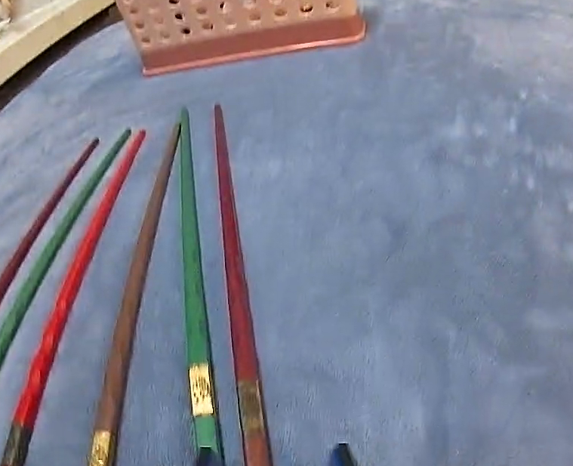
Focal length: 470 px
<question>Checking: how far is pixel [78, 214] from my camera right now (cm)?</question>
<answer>Around 24.0 centimeters.</answer>
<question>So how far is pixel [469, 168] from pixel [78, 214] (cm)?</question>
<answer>Around 19.9 centimeters.</answer>
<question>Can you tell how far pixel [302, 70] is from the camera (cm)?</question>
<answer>Around 31.0 centimeters.</answer>
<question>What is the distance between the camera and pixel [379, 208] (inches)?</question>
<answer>Around 7.6 inches.</answer>
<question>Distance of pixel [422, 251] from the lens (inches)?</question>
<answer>Around 6.7 inches.</answer>
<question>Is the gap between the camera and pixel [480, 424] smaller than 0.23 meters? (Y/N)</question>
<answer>Y.</answer>
